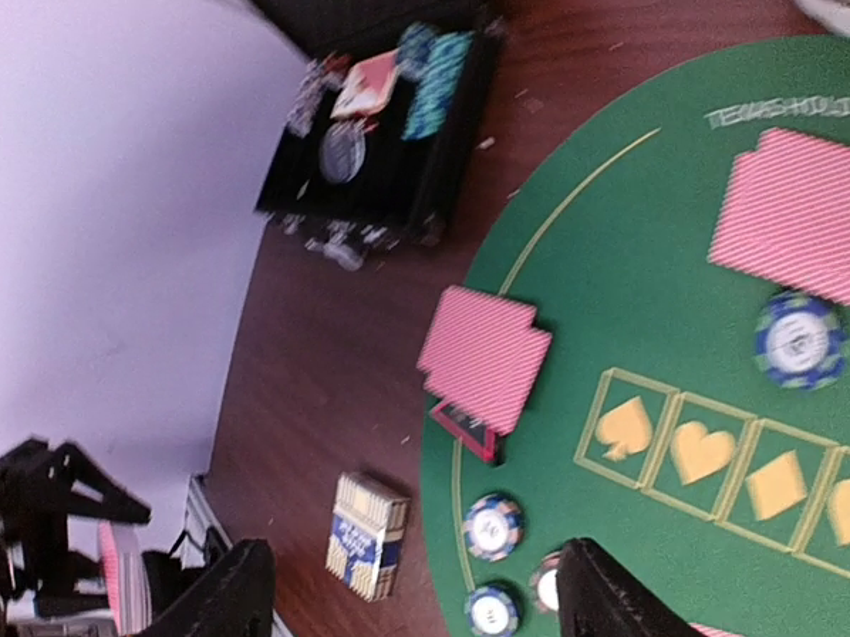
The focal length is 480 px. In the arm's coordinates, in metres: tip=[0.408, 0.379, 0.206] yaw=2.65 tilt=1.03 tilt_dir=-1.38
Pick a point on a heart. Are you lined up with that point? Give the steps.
Heart: pixel (702, 454)
Where the gripper would land if lowered straight down: (673, 489)
Error right in the image ≈ 0.017 m
Error up in the image ≈ 0.017 m
Image right, in the arm's axes = (cos(yaw), sin(yaw)) = (cos(2.65), sin(2.65)) = (-0.882, 0.472)
Image up, in the arm's axes = (-sin(yaw), cos(yaw)) = (-0.472, -0.882)
Move = error right × image right + error up × image up = 0.017 × (-0.882, 0.472) + 0.017 × (-0.472, -0.882) = (-0.023, -0.007) m
New position = tip + move = (0.408, 0.379) + (-0.023, -0.007) = (0.385, 0.372) m
Distance to move = √((-0.023)² + (-0.007)²) = 0.024 m
Lined up (within 0.02 m)? 0.024 ≥ 0.02, so no
